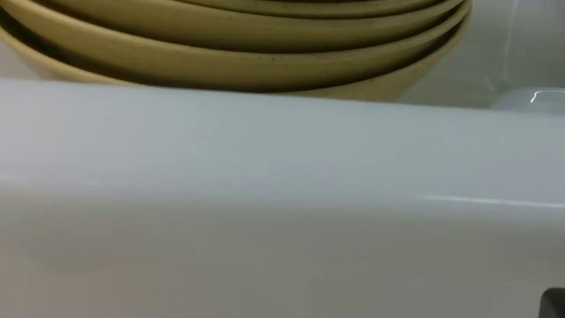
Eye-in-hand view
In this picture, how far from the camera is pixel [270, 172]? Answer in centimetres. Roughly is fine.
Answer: About 11 centimetres.
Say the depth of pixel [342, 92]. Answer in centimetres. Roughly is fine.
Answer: Roughly 24 centimetres from the viewpoint.
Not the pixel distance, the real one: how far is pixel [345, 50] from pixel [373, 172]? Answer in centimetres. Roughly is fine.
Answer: Approximately 13 centimetres.
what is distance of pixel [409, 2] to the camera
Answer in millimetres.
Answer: It's roughly 227 millimetres from the lens.
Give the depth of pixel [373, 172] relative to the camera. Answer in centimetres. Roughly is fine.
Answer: Roughly 11 centimetres from the viewpoint.
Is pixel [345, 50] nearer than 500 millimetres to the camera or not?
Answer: Yes
